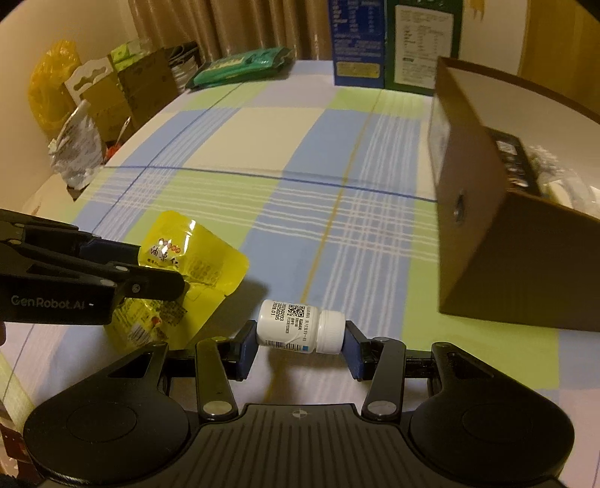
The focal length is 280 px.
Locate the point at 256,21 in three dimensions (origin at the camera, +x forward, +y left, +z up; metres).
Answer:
(1.036, 0.215, 1.221)

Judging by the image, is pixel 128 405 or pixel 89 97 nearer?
pixel 128 405

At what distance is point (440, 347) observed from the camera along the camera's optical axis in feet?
0.281

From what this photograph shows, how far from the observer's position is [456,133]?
0.171 meters

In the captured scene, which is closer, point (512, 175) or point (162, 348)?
point (162, 348)

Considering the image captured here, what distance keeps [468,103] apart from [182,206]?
288 mm

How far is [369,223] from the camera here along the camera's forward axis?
0.244 meters

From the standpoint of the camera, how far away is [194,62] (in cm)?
116.4

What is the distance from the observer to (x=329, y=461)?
0.137 feet

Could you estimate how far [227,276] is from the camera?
0.606ft

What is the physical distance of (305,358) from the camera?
180 mm

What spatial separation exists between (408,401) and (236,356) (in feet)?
0.381

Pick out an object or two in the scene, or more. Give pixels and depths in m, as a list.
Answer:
- box (487,210): 0.112 m
- small white pill bottle (300,326): 0.132 m

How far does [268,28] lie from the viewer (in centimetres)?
106.8

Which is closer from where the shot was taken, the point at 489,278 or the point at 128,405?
the point at 128,405

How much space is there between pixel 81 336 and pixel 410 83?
1.892ft

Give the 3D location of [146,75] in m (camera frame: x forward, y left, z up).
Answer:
(0.885, 0.658, 0.799)

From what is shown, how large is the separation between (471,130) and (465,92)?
0.566 ft
